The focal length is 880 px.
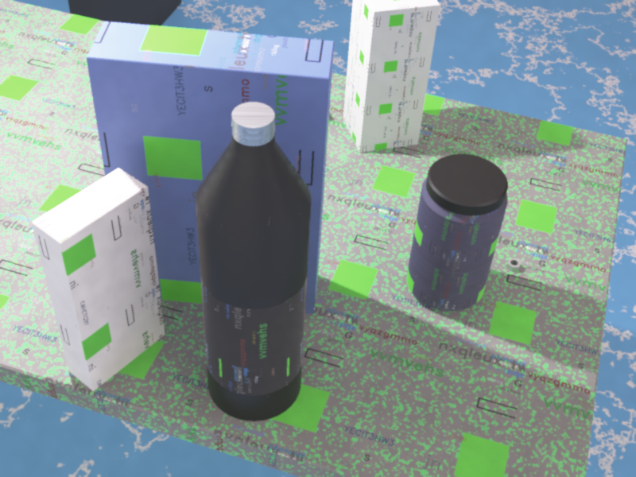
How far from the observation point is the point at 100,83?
2.358 feet

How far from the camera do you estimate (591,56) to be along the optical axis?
8.082 ft

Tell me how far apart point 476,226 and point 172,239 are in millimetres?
285

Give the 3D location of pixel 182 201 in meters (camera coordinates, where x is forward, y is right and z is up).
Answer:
(0.803, -0.123, 0.034)

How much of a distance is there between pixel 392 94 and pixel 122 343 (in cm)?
43.7

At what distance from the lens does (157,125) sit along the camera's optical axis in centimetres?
74.4

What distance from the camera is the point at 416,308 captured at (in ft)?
2.982

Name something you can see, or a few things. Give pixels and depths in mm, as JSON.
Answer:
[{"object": "box", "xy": [389, 71], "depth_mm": 1011}, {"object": "bottle", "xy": [254, 269], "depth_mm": 663}, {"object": "jar", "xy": [456, 231], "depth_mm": 824}]

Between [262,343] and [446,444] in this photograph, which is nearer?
[262,343]

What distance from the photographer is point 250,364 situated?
2.441 feet

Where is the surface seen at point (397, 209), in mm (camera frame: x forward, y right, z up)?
(1016, 92, 33)

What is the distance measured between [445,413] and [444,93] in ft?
5.221

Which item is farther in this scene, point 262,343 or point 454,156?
point 454,156

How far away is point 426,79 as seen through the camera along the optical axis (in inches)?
40.74

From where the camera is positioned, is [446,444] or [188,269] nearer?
[446,444]

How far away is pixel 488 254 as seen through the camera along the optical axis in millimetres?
858

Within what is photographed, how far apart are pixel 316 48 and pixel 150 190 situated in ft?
0.657

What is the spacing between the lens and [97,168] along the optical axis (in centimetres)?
104.2
